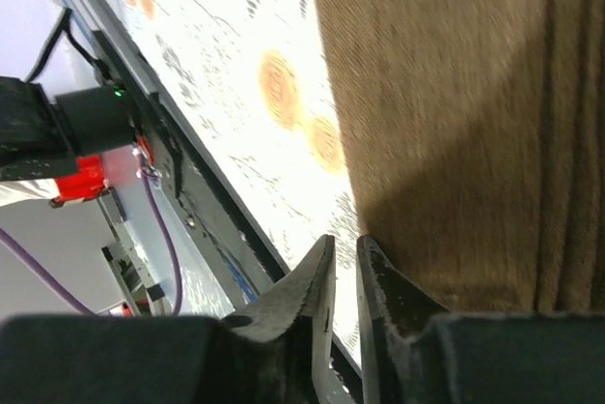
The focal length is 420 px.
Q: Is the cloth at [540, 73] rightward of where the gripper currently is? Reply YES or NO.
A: YES
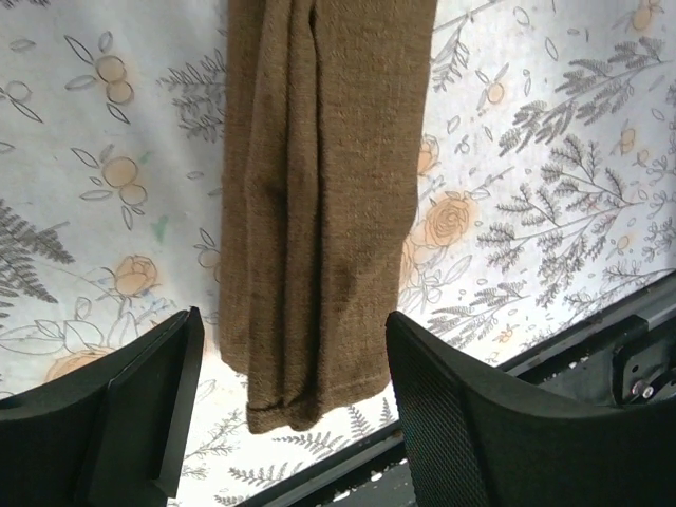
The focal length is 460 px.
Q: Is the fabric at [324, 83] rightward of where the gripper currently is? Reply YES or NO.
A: YES
